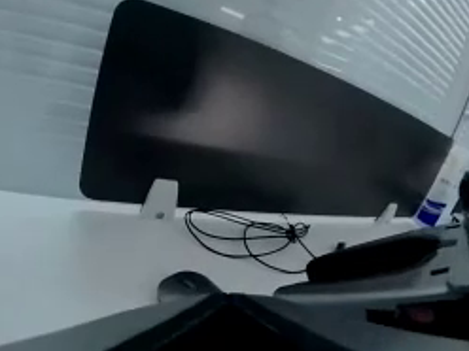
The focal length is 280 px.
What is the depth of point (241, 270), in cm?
32.9
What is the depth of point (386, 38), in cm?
45.2
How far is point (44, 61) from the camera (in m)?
0.278
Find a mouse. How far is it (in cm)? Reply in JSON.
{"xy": [184, 285], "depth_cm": 25.9}
